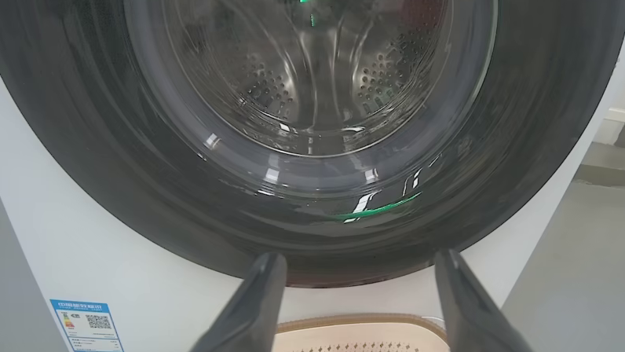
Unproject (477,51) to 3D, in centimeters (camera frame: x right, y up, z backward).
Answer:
(14.5, 11.1, -32.9)

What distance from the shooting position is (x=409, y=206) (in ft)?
1.254

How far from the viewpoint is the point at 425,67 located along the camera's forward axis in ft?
1.184

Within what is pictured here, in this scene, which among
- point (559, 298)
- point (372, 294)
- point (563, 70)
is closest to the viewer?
point (563, 70)

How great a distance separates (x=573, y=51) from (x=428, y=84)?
124 mm

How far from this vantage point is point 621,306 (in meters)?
0.689

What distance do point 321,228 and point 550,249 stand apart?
27.38 inches

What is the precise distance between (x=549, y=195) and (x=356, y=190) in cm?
20.5

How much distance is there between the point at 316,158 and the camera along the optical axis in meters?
0.406

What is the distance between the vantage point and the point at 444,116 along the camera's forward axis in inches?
14.30

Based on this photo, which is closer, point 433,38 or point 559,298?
point 433,38

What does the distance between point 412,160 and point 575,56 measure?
0.544 ft

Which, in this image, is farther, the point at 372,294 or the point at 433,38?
the point at 372,294

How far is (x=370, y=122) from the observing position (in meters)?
0.398

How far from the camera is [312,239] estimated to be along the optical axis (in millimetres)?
398

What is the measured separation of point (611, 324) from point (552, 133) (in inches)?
22.75

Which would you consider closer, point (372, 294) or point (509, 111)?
point (509, 111)

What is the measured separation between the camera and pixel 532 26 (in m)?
0.295

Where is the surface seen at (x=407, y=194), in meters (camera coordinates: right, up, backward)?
(0.096, -0.018, -0.383)

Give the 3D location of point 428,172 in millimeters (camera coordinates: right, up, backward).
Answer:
(115, 5, -374)

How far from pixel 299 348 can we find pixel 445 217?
0.793 feet

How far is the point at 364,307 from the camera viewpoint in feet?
1.623

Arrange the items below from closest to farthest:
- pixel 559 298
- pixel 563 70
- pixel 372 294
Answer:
pixel 563 70
pixel 372 294
pixel 559 298
